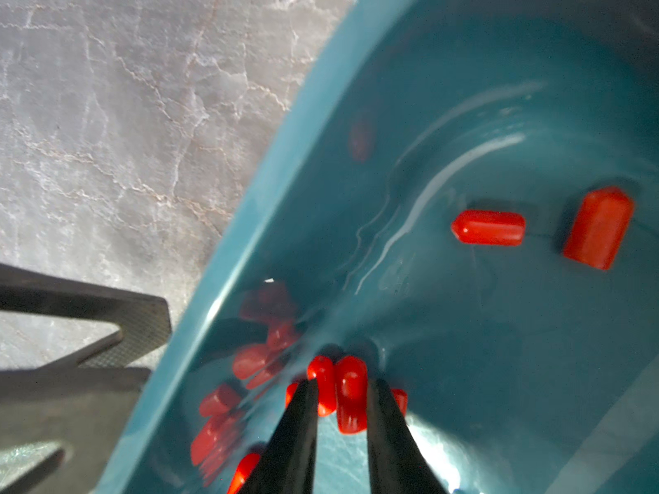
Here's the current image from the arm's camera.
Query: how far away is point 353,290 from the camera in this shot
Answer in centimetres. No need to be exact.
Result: It's 10 cm away.
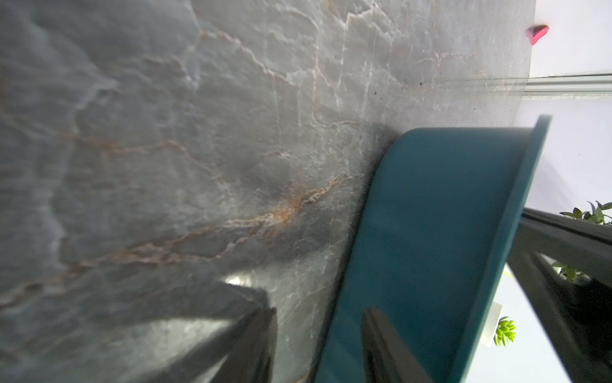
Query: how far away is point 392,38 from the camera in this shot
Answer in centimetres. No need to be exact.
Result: It's 11 cm away.
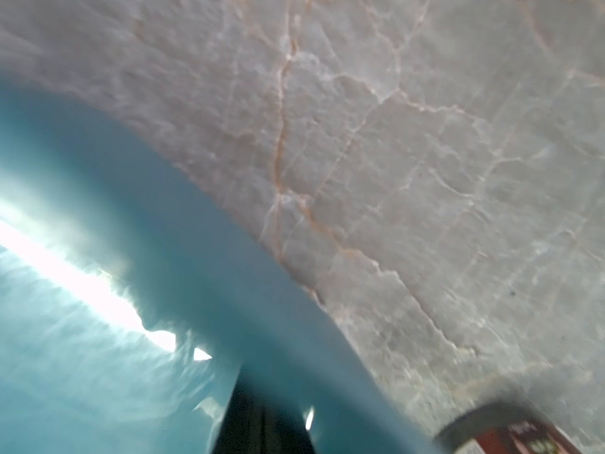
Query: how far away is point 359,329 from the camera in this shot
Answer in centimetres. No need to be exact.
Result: It's 11 cm away.
